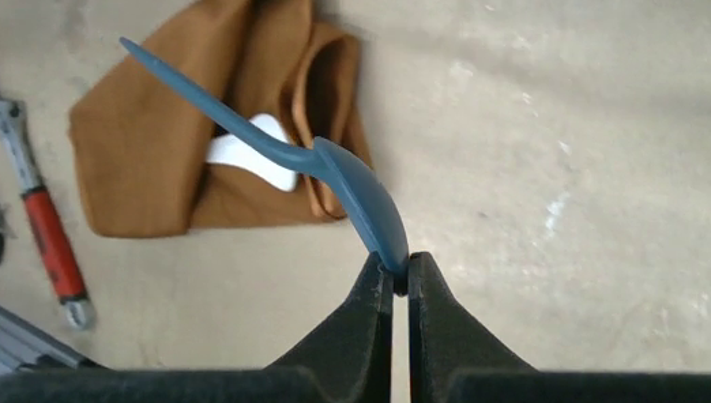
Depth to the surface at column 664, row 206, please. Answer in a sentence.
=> It's 226 mm away.
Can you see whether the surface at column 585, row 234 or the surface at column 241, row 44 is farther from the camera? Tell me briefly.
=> Probably the surface at column 241, row 44.
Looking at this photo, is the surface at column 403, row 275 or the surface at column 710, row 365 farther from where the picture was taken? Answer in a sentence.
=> The farther one is the surface at column 710, row 365.
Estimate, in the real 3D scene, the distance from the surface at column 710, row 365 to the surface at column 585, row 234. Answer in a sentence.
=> They're about 72 mm apart.
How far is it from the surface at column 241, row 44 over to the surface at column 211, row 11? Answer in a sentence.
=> My estimate is 23 mm.
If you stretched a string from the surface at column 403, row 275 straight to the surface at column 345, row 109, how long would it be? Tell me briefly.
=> About 189 mm.
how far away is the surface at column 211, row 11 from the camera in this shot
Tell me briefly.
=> Roughly 319 mm from the viewpoint.
